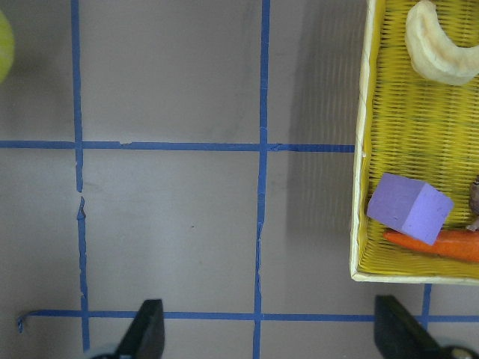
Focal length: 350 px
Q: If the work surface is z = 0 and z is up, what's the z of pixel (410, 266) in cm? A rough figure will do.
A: Measured up from the work surface, pixel (410, 266) is at 6 cm.
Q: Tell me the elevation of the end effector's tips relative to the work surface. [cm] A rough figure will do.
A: The fingertips are 31 cm off the work surface.
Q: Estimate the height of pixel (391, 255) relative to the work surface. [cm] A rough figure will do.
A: Pixel (391, 255) is 3 cm above the work surface.
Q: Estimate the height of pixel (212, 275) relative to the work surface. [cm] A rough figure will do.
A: Relative to the work surface, the height of pixel (212, 275) is 0 cm.
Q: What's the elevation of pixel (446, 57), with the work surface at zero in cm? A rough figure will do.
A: Pixel (446, 57) is 5 cm above the work surface.
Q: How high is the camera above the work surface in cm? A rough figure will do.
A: The lens's height over the work surface is 47 cm.
